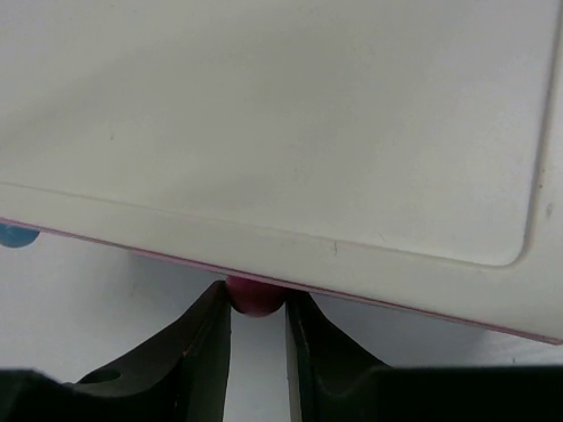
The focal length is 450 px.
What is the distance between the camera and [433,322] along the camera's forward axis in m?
0.23

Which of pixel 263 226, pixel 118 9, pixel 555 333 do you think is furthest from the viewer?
pixel 118 9

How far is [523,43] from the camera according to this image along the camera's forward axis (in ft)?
0.29

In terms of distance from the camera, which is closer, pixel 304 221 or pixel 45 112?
pixel 304 221

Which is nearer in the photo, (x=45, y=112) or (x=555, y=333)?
(x=555, y=333)

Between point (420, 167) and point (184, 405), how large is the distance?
0.209ft

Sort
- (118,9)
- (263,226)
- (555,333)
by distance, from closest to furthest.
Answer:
(555,333)
(263,226)
(118,9)

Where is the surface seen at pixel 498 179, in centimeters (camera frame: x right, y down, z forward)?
(4.1, -0.6, 8.7)

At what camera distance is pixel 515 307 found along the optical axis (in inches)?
3.21

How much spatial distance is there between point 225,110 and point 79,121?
45 mm

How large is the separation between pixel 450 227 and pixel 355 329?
165 mm

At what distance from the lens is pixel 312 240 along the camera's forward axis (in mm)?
95

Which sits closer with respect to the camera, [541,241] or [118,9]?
[541,241]

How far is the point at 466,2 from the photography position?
9.5 cm

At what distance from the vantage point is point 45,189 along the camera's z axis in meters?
0.12

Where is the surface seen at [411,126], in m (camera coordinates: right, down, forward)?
(0.027, -0.017, 0.093)

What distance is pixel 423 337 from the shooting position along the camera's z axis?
22.9 centimetres

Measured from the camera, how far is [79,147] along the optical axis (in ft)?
0.40

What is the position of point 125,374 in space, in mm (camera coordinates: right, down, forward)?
(-26, 27, 72)

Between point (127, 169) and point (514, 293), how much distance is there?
92 millimetres

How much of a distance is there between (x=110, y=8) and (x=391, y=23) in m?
0.08

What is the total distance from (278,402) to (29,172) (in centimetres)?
18.1

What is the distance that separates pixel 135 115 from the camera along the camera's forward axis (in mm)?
118
